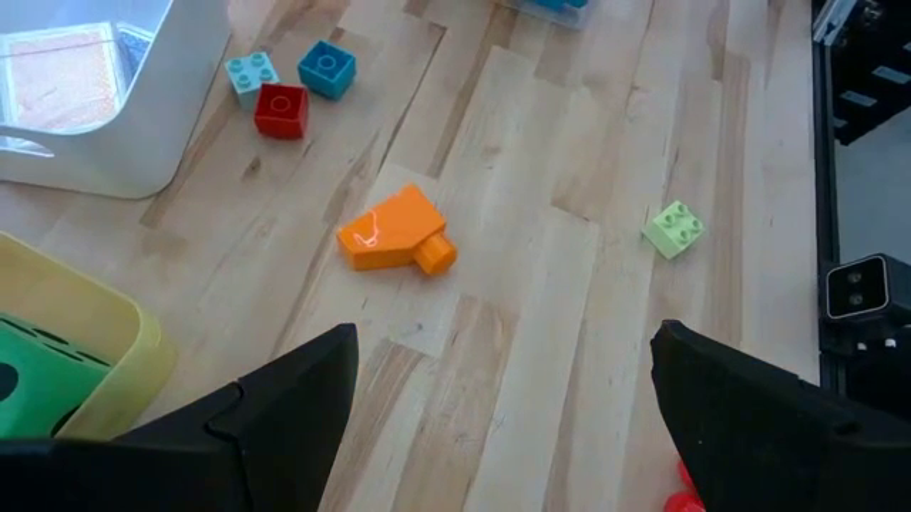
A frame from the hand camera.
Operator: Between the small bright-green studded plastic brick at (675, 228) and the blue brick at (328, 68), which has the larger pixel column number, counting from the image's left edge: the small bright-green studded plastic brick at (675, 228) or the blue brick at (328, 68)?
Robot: the small bright-green studded plastic brick
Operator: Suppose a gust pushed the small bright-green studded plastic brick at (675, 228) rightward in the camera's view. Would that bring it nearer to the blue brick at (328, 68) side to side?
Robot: no
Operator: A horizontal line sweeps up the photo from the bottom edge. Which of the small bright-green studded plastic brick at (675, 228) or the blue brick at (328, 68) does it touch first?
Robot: the small bright-green studded plastic brick
